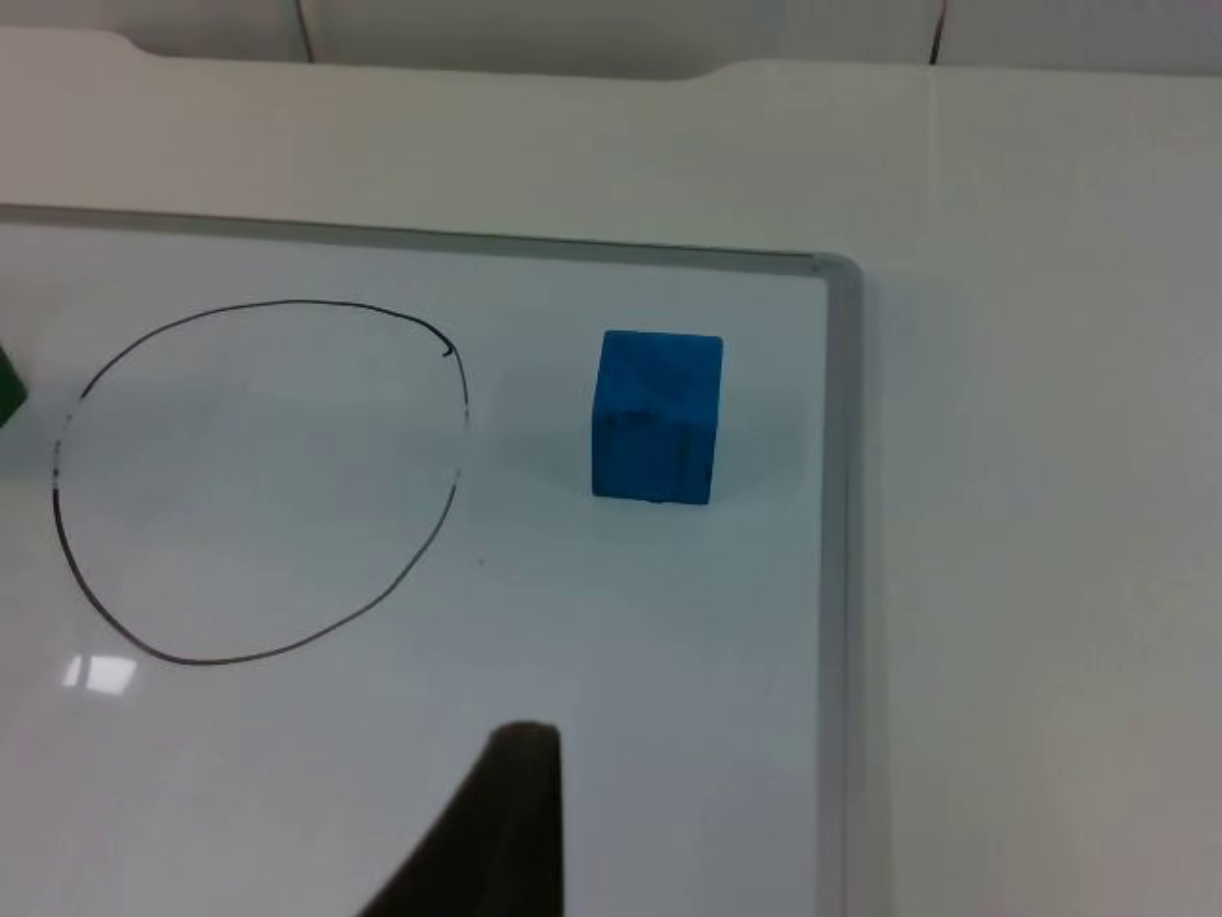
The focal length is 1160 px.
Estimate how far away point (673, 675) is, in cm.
42.7
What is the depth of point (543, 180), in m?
0.640
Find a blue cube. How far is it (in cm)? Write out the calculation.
Location: (659, 381)
Edges: (649, 499), (661, 333)
Apparent size = √((661 − 649)² + (499 − 333)²) = 166 px
Real size ≈ 6.8 cm
Distance from the camera = focal length × real size ÷ apparent size = 1160 × 6.8 ÷ 166 = 47.5 cm
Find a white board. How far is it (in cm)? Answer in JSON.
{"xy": [264, 459], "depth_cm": 50.3}
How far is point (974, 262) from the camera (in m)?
0.585
